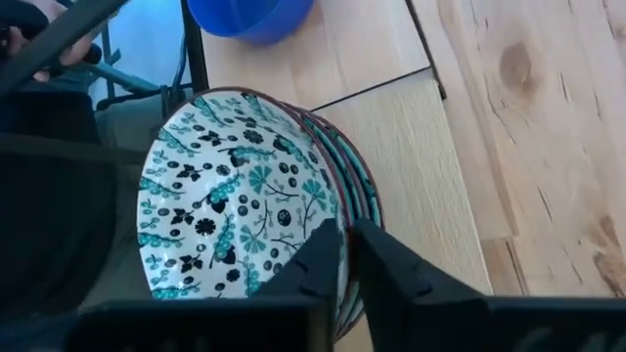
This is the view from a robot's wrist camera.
What's the distance from my viewpoint to the point at (x=223, y=201)?
161 mm
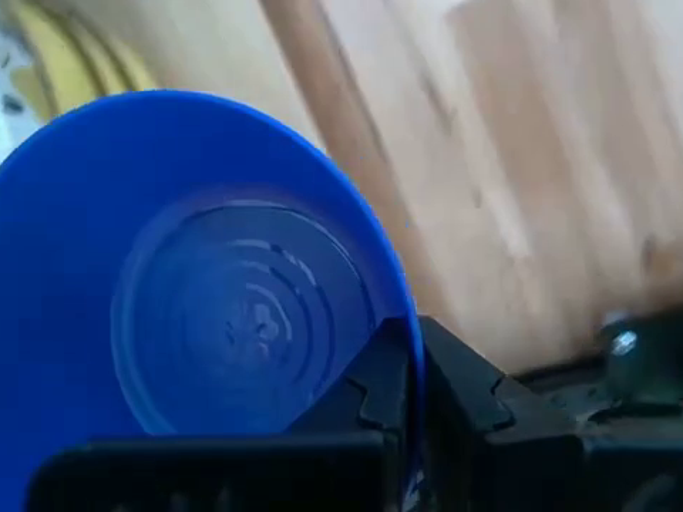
What's the distance from my viewpoint to the point at (x=648, y=169)?
221 mm
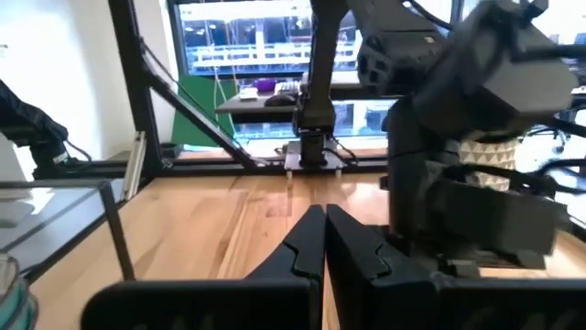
What's the distance from my viewpoint to the point at (x=428, y=206)?
208 mm
